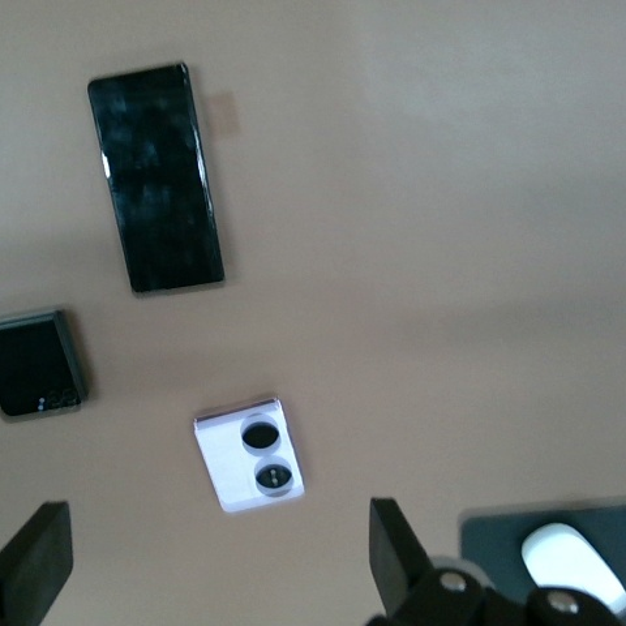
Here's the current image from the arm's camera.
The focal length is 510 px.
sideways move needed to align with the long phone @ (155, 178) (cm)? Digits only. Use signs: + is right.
-6.3
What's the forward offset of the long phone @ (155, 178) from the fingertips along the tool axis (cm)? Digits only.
22.2
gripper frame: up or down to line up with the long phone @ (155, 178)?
up
